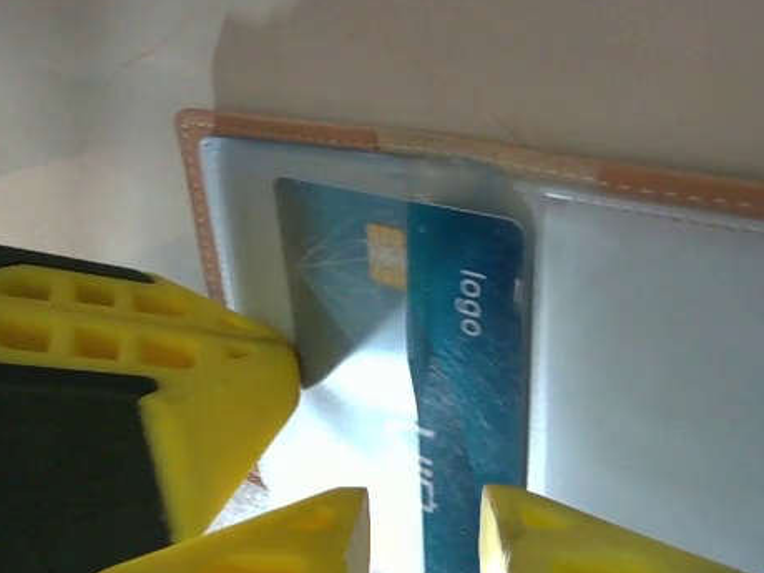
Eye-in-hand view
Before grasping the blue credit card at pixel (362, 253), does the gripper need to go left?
yes
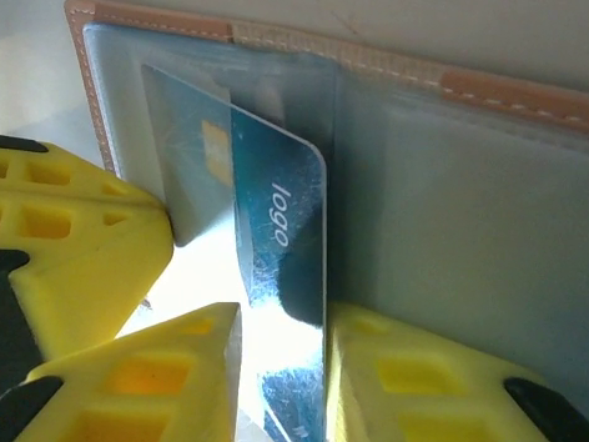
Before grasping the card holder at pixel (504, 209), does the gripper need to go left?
no
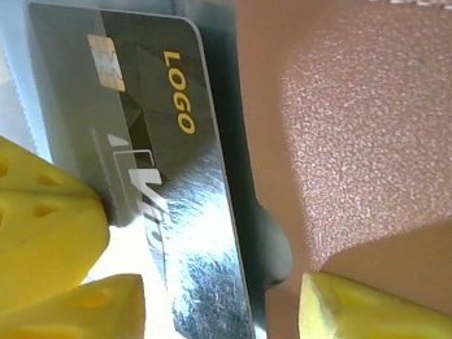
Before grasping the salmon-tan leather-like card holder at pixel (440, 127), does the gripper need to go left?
no
